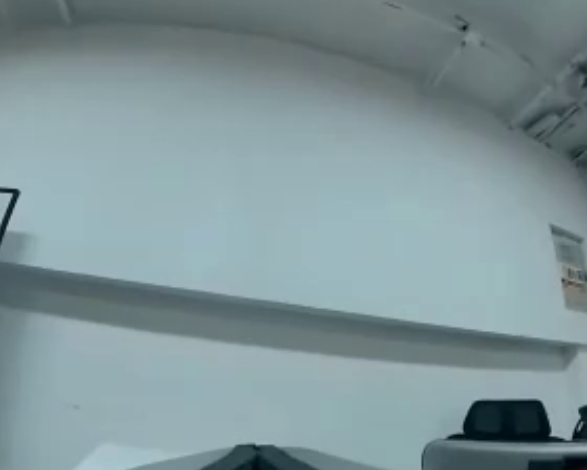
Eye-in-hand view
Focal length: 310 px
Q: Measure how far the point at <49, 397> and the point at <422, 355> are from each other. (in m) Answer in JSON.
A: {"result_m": 1.575}
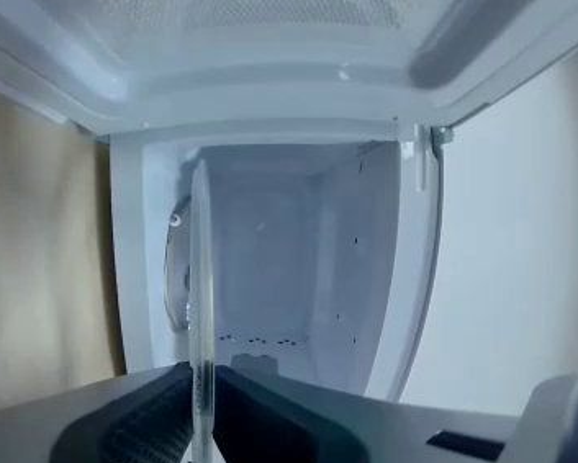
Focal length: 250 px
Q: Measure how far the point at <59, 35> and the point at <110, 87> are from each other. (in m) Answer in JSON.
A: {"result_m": 0.040}
